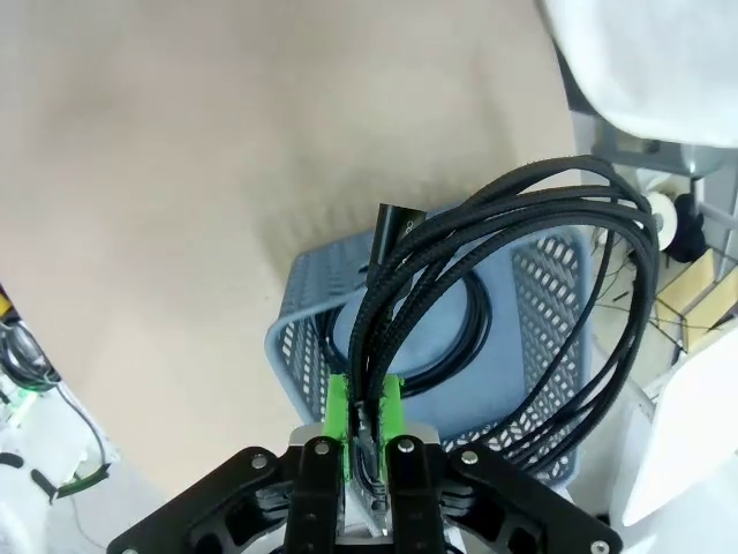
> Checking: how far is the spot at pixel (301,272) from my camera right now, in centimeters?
32.1 cm
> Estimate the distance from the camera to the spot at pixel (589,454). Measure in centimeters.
198.0 cm
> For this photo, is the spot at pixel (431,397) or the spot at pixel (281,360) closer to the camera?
the spot at pixel (281,360)
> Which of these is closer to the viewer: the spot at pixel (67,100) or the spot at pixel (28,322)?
the spot at pixel (67,100)
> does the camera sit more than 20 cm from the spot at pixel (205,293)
yes
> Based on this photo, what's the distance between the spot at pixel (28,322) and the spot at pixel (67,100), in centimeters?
23.9 cm
